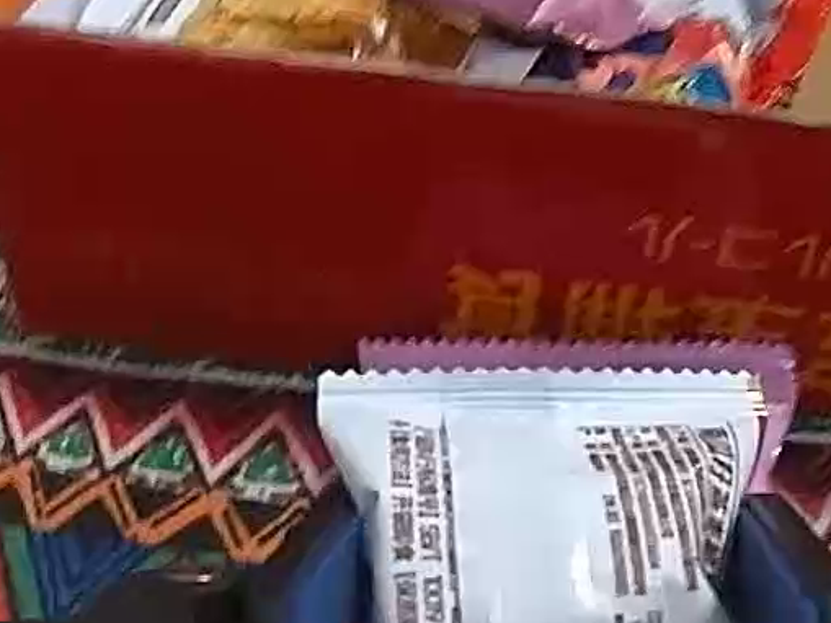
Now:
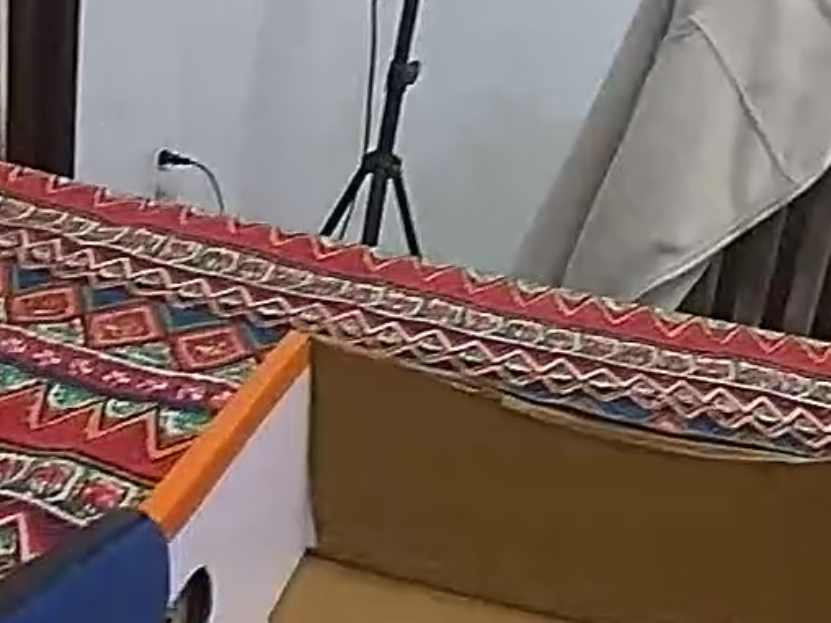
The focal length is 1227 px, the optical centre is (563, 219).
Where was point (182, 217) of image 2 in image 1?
out of view
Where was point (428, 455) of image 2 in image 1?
out of view
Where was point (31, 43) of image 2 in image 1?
out of view
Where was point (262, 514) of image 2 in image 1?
out of view
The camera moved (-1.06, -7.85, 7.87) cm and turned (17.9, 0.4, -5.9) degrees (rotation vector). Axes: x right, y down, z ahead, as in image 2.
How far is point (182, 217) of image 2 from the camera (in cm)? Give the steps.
Same point in image 1: out of view, so can't triangulate
Depth ≈ 59.0 cm
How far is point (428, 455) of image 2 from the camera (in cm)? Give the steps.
Same point in image 1: out of view, so can't triangulate
Depth ≈ 33.9 cm
